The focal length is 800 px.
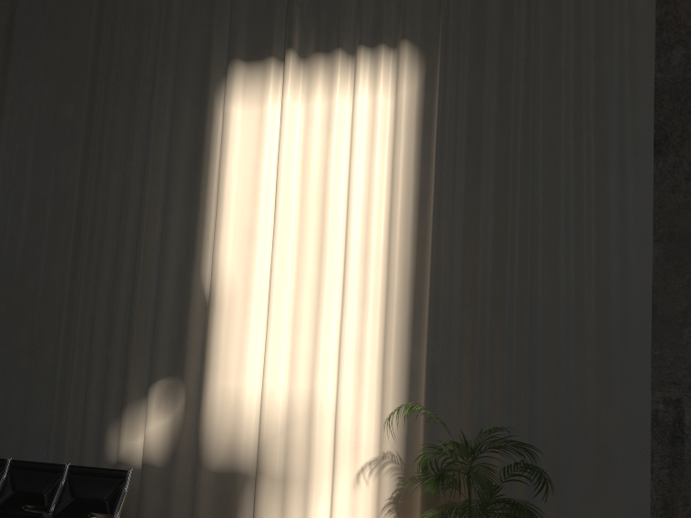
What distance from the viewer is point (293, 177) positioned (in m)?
6.96

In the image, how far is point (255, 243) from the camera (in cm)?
691

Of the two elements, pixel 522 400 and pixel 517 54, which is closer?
pixel 522 400

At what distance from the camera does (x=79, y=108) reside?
796 cm

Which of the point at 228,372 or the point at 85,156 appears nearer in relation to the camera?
the point at 228,372

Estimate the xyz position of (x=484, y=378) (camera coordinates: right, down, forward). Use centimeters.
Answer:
(105, 90, 598)

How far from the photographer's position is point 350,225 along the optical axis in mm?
6607

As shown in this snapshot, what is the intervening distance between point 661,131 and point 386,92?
7.15ft

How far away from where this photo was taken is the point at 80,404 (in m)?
7.26

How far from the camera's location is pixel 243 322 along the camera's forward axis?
680cm

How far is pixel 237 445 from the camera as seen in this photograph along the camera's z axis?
6.55 metres

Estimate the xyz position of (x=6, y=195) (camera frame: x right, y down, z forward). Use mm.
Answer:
(-3379, -629, 8064)

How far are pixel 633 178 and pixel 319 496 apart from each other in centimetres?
340

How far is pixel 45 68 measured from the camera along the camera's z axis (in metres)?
8.15

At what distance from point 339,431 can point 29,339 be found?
3327mm

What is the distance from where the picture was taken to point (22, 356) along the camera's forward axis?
7.58 m

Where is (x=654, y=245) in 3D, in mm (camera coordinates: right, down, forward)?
(2266, -96, 5920)

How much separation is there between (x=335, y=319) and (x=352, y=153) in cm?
138

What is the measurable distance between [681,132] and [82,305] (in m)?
5.28

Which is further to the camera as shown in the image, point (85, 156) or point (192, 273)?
point (85, 156)

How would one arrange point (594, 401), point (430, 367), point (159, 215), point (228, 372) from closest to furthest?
point (594, 401) → point (430, 367) → point (228, 372) → point (159, 215)

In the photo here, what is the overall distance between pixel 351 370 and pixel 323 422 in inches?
19.1

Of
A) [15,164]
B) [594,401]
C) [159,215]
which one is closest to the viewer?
[594,401]
